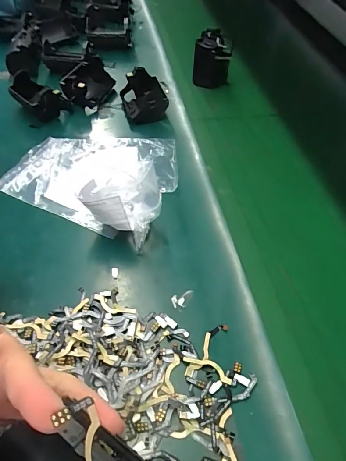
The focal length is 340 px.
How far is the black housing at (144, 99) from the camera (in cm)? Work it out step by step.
Endpoints: (140, 66), (140, 125)
Actual span ≈ 7.8 cm
Apparent span = 125 - 66 = 59 px
Distance = focal length · actual span / apparent span = 340 · 7.8 / 59 = 44.9 cm
